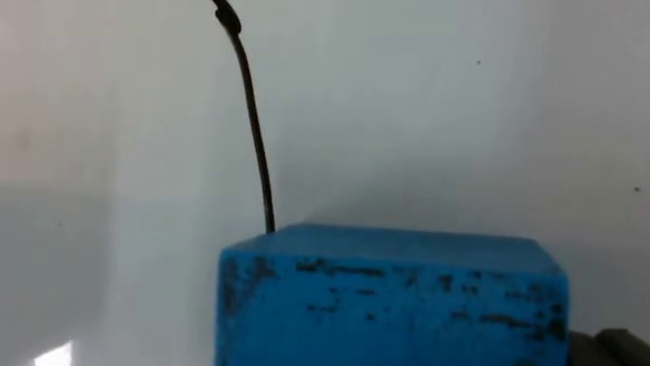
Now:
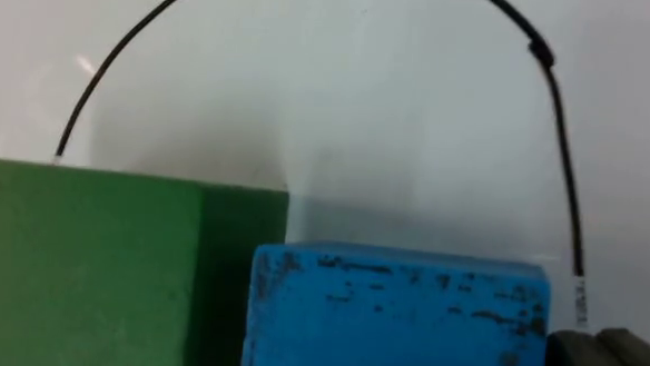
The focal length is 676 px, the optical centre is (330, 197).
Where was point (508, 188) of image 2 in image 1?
[205, 165]
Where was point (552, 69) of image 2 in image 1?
[241, 36]
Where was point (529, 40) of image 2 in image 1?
[216, 7]
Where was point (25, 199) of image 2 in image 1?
out of view
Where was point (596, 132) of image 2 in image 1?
[286, 103]
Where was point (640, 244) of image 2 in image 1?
[331, 215]
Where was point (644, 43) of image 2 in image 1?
[328, 8]
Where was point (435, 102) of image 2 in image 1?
[130, 77]
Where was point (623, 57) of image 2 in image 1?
[308, 23]
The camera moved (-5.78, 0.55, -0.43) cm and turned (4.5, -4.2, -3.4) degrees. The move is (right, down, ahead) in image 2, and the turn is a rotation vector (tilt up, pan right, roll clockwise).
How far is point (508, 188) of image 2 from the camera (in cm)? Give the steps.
Same point in image 1: (205, 165)
Lens distortion: small
Corrected for the turn = (205, 165) rotated by (-4.5, 4.2, 3.4) degrees = (256, 212)
Parallax in x = 256 − 508 = -252 px
Pixels from centre = 256 − 330 = -74 px
Depth = (focal length × move right − pixels from centre × move ahead) ÷ parallax = (676 × (-5.78) − (-74) × (-0.43)) ÷ (-252) = (-3907.28 − 31.82) ÷ (-252) = -3939.1 ÷ (-252) = 15.6 cm
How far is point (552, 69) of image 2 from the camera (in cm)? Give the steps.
Same point in image 1: (241, 36)
Lens distortion: small
Corrected for the turn = (241, 36) rotated by (-4.5, 4.2, 3.4) degrees = (300, 89)
Parallax in x = 300 − 552 = -252 px
Pixels from centre = 300 − 330 = -30 px
Depth = (focal length × move right − pixels from centre × move ahead) ÷ parallax = (676 × (-5.78) − (-30) × (-0.43)) ÷ (-252) = (-3907.28 − 12.9) ÷ (-252) = -3920.18 ÷ (-252) = 15.6 cm
